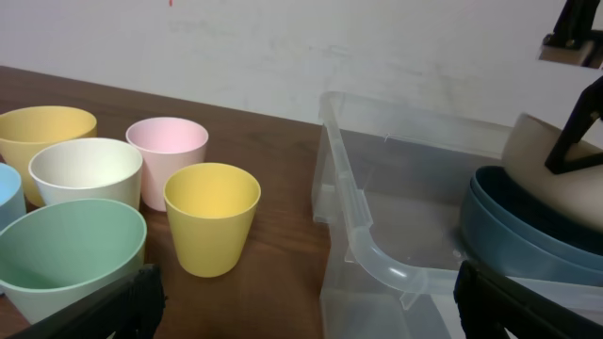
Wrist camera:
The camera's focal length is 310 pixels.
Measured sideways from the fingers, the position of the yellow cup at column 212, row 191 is 87mm left.
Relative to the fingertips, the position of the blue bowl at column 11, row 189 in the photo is higher.
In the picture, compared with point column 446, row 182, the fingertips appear lower.
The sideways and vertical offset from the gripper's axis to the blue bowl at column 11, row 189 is 205mm left and 34mm down.
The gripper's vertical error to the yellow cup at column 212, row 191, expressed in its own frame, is 75mm down.
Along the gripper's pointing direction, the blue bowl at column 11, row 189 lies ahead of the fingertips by 114mm.
